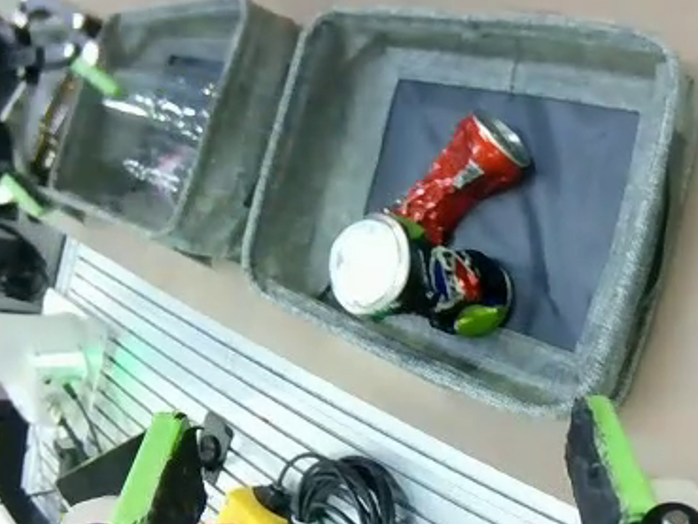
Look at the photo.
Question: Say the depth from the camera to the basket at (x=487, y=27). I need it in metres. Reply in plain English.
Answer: It's 0.413 m away.

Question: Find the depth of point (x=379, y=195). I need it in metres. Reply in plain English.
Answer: 0.539 m or so.

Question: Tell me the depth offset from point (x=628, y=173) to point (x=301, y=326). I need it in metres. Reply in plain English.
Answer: It's 0.175 m farther away.

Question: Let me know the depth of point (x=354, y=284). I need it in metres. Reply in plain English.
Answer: I'd say 0.380 m.

